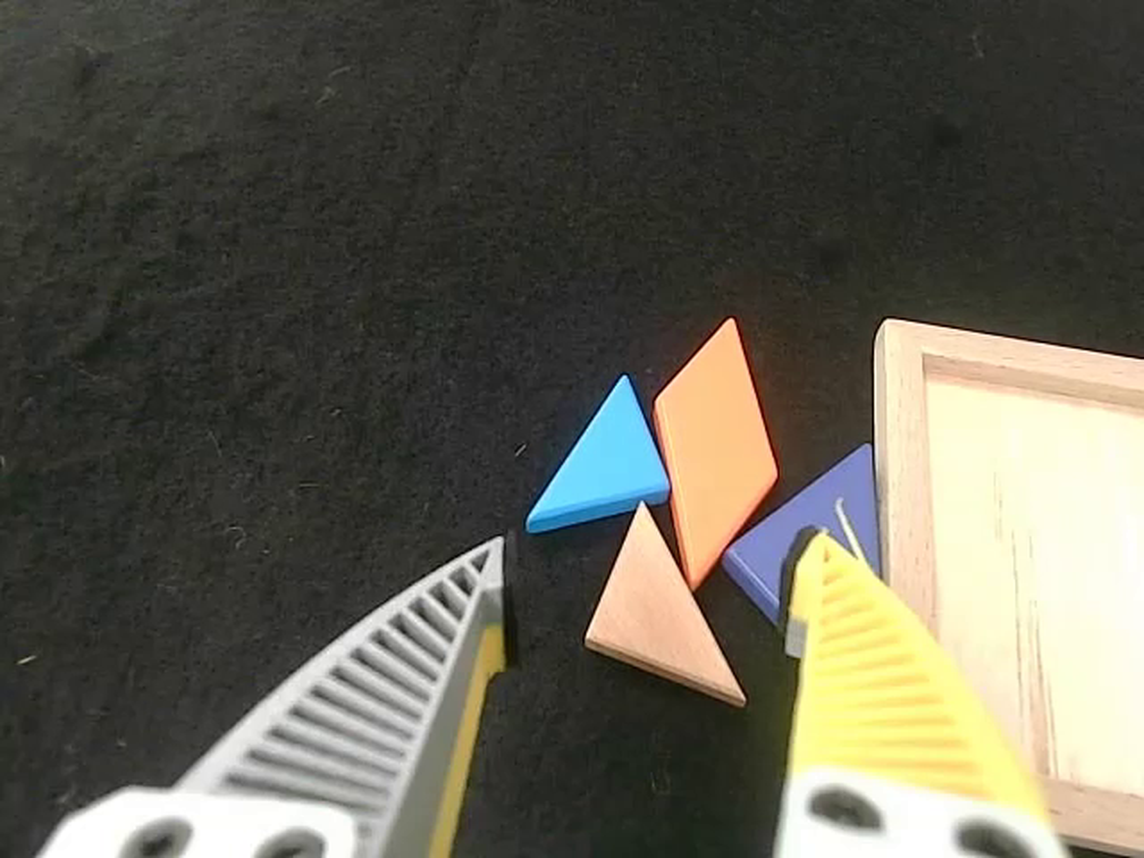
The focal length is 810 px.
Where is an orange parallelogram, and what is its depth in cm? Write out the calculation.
Position in the image: (715, 445)
Endpoints: (665, 463), (770, 442)
Apparent size = √((770 − 665)² + (463 − 442)²) = 107 px
True size ≈ 2.6 cm
Distance from the camera = focal length × true size / apparent size = 810 × 2.6 / 107 = 19.7 cm
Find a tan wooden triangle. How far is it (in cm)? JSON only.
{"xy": [658, 614], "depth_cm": 17.2}
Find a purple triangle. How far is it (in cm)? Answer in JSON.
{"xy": [805, 506], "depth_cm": 18.5}
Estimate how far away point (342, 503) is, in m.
0.192
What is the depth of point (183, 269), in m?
0.226
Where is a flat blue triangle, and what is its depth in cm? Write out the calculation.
Position in the image: (606, 469)
Endpoints: (570, 449), (652, 504)
Apparent size = √((652 − 570)² + (504 − 449)²) = 99 px
True size ≈ 2.3 cm
Distance from the camera = focal length × true size / apparent size = 810 × 2.3 / 99 = 18.8 cm
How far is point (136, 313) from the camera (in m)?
0.218
